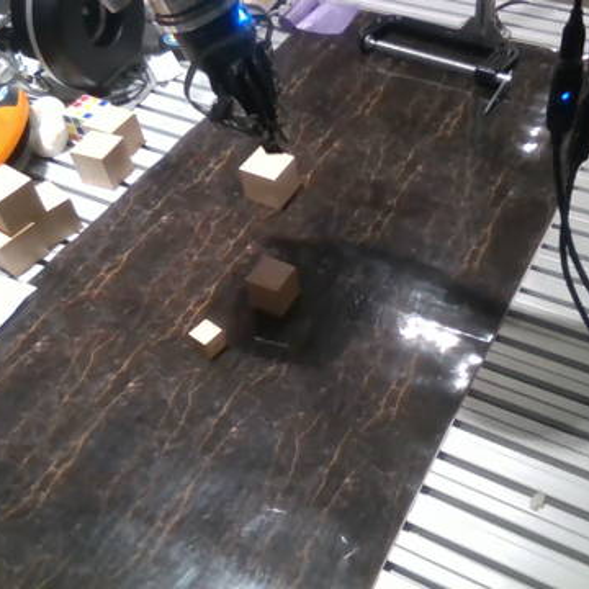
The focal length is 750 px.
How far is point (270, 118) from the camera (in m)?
0.822
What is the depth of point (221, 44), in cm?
71.5
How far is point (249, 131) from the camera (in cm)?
78.2
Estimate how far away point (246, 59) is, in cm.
77.1
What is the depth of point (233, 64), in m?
0.751
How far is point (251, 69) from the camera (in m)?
0.778
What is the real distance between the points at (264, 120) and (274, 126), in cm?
3.1
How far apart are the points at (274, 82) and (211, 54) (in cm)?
11.0
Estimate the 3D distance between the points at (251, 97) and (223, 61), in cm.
5.5
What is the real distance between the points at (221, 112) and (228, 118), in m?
0.009
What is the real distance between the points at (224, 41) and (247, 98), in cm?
7.4
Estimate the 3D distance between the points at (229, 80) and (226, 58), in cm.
2.7
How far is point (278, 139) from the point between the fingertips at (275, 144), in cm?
0.7
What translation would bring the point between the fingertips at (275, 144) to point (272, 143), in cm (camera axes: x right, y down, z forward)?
-0.1, 0.2, -1.9
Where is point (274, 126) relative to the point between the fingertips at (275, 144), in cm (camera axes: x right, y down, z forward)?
0.0, -1.7, -1.5
